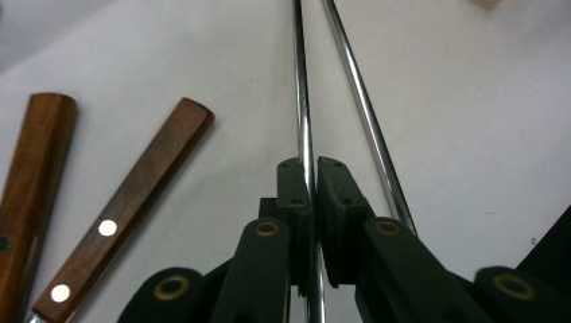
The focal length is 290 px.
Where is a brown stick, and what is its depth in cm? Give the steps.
Location: (187, 124)
Edge pixels: (109, 202), (137, 222)
Size in pixels = √((137 - 109)² + (222 - 202)²) = 34 px
True size ≈ 1.3 cm
Distance from the camera = focal length · true size / size in pixels = 290 · 1.3 / 34 = 11.1 cm
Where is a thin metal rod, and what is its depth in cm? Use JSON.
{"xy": [385, 168], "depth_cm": 13.5}
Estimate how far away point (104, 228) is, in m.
0.111
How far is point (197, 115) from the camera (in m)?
0.124
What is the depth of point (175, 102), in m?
0.135
